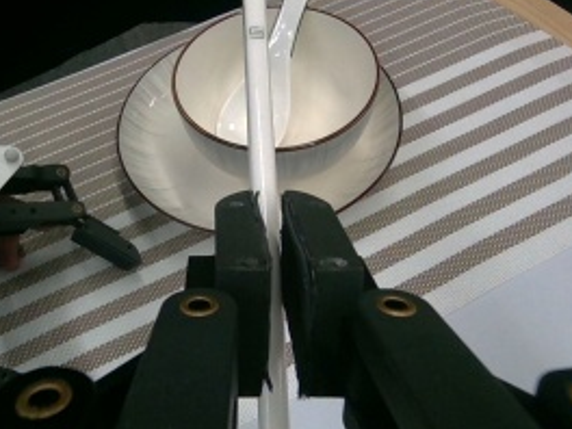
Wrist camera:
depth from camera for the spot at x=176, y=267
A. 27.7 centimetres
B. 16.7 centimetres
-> A. 27.7 centimetres
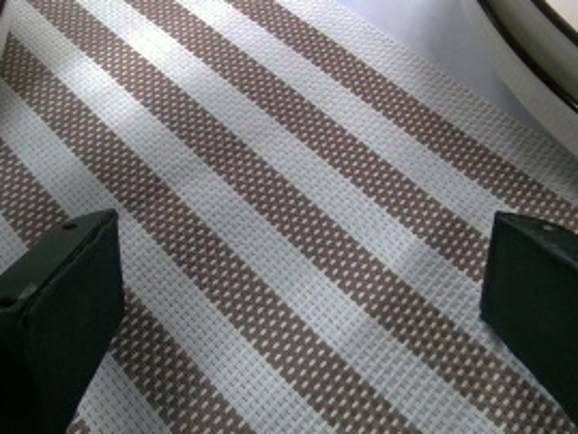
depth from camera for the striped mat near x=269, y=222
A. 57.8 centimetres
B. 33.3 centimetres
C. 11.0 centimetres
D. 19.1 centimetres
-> C. 11.0 centimetres
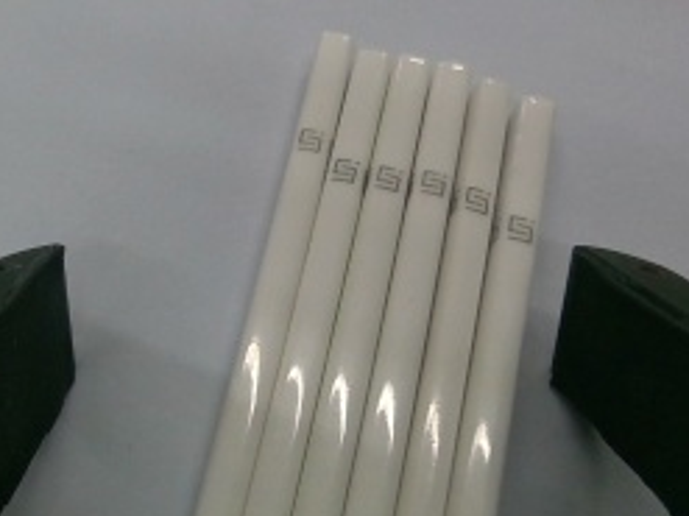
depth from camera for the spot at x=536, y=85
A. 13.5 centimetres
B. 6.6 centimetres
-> A. 13.5 centimetres
